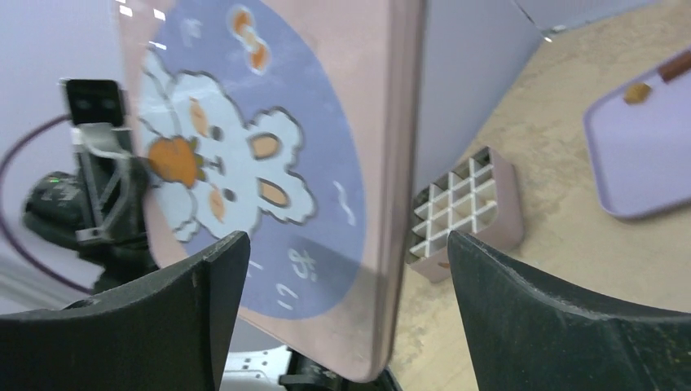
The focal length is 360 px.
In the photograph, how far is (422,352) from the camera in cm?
51.6

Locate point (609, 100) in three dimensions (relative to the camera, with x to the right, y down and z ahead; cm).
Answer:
(36.1, -14.2, 49.1)

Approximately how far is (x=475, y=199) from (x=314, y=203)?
44.5cm

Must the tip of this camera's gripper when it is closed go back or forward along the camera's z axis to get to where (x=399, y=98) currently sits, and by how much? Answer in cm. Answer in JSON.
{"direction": "back", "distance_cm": 3.9}

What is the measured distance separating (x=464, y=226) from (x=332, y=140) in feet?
1.440

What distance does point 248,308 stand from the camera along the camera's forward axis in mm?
200

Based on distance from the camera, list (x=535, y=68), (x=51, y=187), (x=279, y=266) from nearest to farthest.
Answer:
(x=279, y=266) < (x=51, y=187) < (x=535, y=68)

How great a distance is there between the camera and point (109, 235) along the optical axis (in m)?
0.245

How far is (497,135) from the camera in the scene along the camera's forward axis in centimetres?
68.7

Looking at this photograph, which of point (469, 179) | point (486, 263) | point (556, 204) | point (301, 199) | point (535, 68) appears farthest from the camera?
point (535, 68)

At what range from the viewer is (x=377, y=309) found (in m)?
0.144

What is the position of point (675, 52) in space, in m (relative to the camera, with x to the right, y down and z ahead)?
(0.418, -0.193, 0.453)

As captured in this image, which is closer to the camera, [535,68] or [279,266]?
[279,266]

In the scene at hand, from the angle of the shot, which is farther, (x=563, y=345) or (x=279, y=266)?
(x=279, y=266)

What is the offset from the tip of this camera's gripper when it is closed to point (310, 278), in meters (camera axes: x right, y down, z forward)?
(-0.017, 0.019, 0.011)

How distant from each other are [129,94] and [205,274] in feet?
0.540

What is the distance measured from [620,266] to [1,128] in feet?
3.069

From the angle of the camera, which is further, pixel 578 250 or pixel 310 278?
pixel 578 250

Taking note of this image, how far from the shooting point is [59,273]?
0.664 m

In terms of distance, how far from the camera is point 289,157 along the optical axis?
146 mm

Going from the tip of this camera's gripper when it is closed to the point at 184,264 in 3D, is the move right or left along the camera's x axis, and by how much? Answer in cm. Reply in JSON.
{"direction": "left", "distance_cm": 4.8}

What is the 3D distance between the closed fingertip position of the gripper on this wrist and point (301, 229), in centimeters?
2.1

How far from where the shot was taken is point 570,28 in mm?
693

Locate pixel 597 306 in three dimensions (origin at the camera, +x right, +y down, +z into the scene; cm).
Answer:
(4.9, 2.1, 7.0)

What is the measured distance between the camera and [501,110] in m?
0.731

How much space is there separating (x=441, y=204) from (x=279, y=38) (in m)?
0.531

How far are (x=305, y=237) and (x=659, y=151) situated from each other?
438 mm
